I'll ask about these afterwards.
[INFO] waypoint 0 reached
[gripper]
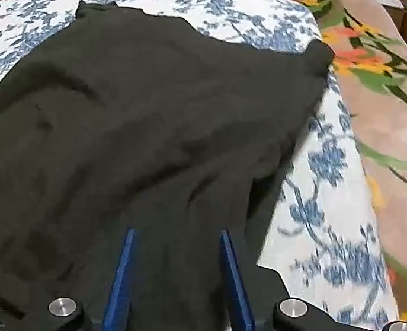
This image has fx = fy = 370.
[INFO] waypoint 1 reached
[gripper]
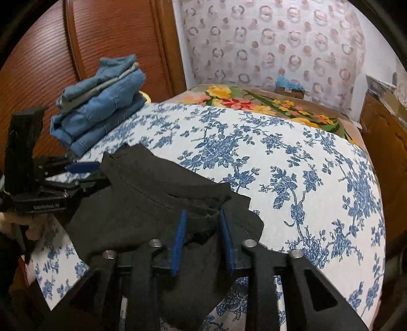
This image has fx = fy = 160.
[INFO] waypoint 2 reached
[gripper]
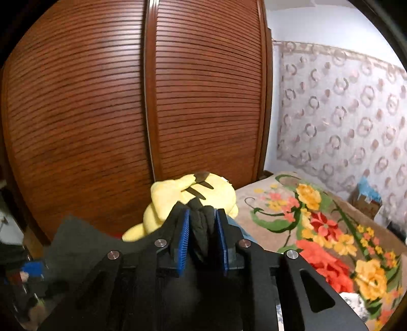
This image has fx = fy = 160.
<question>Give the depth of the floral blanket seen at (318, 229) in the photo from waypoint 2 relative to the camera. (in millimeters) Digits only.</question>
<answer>609</answer>
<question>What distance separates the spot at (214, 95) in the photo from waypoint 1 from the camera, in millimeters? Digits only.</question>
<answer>1118</answer>
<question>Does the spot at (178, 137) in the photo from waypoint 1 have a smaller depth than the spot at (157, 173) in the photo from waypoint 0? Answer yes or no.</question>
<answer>No.</answer>
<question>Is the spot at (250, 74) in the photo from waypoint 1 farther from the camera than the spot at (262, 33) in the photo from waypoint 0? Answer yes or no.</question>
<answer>Yes.</answer>
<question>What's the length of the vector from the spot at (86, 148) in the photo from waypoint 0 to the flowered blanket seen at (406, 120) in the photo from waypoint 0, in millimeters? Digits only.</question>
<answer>701</answer>
